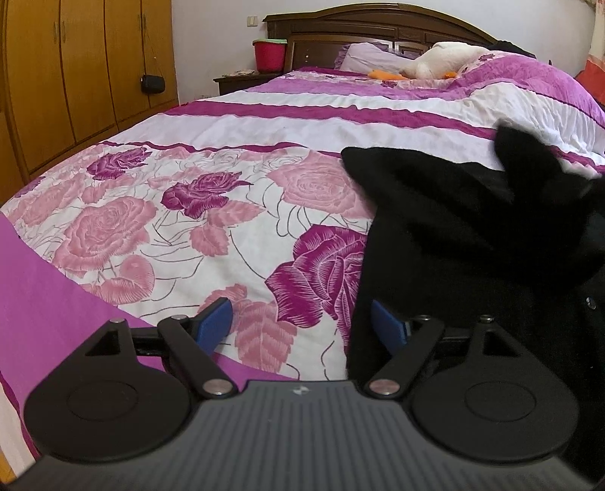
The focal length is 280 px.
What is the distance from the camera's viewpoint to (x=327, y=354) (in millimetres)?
135

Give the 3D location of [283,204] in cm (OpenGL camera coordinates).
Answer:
(-1.5, 2.7, -23.5)

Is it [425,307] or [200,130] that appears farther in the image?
[200,130]

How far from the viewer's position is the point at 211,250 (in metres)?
0.196

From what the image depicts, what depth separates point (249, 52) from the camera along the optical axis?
191.1 cm

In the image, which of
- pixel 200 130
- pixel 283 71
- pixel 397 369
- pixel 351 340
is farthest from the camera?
pixel 283 71

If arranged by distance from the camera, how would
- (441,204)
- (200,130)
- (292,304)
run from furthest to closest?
(200,130) → (441,204) → (292,304)

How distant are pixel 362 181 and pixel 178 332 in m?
0.225

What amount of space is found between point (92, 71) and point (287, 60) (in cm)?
139.7

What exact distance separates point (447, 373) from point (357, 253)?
13.5cm

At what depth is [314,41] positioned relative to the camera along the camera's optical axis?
1.692 m

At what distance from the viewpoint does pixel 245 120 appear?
52.9 centimetres

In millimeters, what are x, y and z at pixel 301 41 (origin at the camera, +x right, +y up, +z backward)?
(-3, 1434, -1714)

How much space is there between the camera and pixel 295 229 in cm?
20.9

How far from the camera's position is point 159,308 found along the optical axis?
0.520ft

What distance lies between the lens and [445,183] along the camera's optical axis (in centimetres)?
23.4

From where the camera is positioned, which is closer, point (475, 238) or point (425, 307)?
point (425, 307)

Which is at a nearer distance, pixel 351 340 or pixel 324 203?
pixel 351 340

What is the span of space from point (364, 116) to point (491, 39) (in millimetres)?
1934

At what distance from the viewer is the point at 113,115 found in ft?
5.102

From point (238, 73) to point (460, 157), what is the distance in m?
1.903

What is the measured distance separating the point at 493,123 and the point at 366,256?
71.6 cm

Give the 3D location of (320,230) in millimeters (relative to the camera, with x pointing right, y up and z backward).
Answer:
(14, 5, -209)
